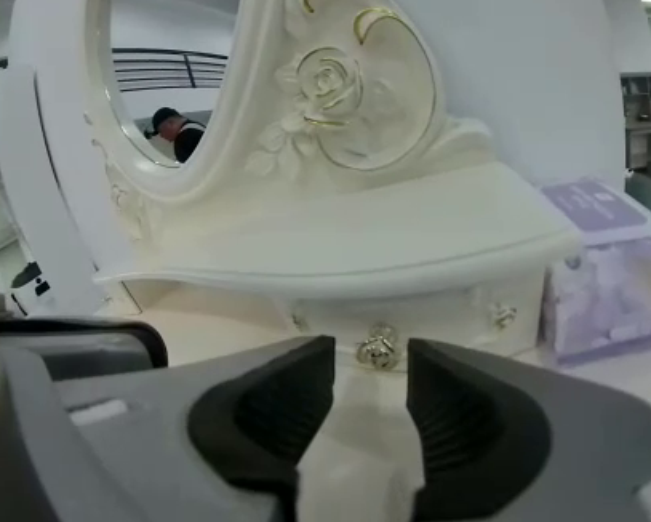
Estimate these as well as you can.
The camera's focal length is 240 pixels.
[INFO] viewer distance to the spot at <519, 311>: 98mm
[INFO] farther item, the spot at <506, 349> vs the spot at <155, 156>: the spot at <155, 156>
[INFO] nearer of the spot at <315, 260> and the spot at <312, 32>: the spot at <315, 260>
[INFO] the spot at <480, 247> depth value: 78mm
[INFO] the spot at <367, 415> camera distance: 145mm
